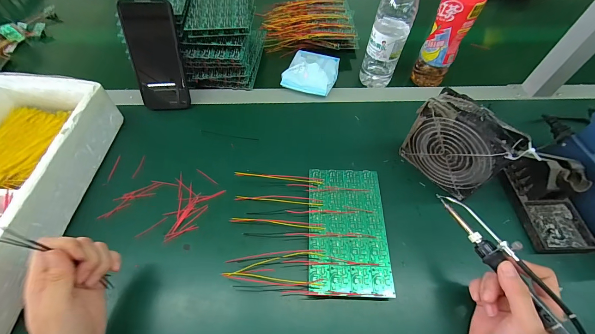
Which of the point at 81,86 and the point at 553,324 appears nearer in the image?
the point at 553,324

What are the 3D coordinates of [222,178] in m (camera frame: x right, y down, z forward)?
(-0.116, 0.018, 0.420)

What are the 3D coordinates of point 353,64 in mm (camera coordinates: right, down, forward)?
(134, -246, 647)

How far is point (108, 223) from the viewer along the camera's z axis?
14.53 inches

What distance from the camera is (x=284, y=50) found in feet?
2.006

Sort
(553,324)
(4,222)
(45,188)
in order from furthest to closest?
(45,188) > (4,222) > (553,324)

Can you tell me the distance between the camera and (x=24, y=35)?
0.603 meters

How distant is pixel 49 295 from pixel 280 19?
0.634 m

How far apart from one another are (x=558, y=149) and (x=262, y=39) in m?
0.561

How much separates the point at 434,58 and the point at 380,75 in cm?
9.9

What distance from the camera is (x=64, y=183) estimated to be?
0.359m

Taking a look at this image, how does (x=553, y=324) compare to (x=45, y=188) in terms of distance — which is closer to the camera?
(x=553, y=324)

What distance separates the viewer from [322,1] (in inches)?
25.61

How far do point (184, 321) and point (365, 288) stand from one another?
214 mm

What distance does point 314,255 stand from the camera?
1.122 feet

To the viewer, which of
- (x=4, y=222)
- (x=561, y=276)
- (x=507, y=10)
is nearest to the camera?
(x=4, y=222)

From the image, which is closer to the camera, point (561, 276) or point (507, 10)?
point (561, 276)

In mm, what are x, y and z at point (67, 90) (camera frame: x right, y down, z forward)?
(-346, -116, 408)

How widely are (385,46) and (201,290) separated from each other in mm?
473

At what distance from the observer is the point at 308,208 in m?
0.378

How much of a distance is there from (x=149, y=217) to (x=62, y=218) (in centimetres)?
10.7

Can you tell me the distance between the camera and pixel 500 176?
1.381 ft

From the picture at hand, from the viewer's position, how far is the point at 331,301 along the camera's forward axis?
0.326 meters
